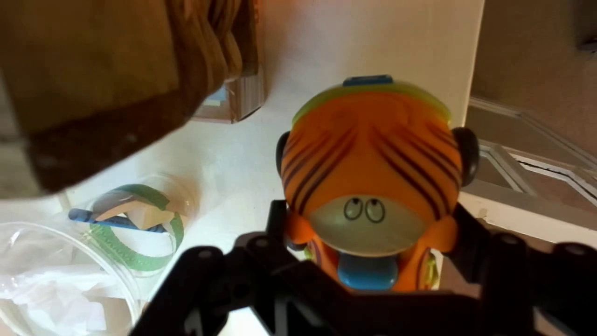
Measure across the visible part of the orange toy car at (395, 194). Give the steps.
Actual size ~ 8.2 cm
Edges: (292, 126), (456, 235)
Size in the image = sqrt((456 - 292)**2 + (235 - 126)**2) = 197 px
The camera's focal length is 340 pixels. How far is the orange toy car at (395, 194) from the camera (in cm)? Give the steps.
Distance = focal length * actual size / size in the image = 340 * 8.2 / 197 = 14.2 cm
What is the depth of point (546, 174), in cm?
56.2
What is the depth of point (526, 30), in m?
1.092
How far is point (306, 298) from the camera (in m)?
0.086
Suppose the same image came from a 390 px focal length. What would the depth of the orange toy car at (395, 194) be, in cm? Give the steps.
Distance = focal length * actual size / size in the image = 390 * 8.2 / 197 = 16.2 cm
